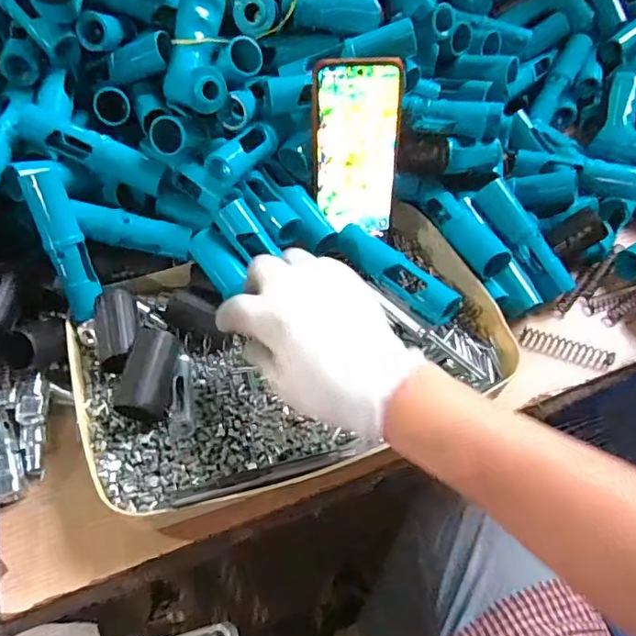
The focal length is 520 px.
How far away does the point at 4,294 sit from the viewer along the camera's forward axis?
408mm

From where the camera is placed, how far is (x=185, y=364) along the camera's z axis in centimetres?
39.3

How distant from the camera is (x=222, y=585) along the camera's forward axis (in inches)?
33.13

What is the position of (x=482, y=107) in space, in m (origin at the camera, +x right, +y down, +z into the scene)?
(0.141, -0.181, 0.463)

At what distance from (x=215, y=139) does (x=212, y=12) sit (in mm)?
104

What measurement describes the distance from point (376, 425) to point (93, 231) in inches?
11.37

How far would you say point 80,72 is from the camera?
47.1cm

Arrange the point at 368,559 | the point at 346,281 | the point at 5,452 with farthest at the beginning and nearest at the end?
the point at 368,559, the point at 5,452, the point at 346,281

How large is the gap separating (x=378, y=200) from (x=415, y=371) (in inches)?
9.16

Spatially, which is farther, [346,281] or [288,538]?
[288,538]

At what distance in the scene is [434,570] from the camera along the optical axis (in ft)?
1.740

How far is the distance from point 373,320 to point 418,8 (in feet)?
1.067

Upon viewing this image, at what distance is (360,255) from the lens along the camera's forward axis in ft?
1.479

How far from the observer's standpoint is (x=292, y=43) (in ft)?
1.584

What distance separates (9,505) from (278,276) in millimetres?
270

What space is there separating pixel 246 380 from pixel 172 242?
0.136 m

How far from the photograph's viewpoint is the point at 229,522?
36.7cm

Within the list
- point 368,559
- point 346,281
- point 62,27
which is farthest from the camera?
point 368,559

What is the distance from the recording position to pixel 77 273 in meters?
0.413

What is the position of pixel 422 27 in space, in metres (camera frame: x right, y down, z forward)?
(0.096, -0.270, 0.499)

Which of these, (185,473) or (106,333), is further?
(106,333)

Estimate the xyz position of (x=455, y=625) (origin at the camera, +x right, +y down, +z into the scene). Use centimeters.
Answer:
(12.5, 28.0, 46.5)

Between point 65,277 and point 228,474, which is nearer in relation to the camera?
point 228,474
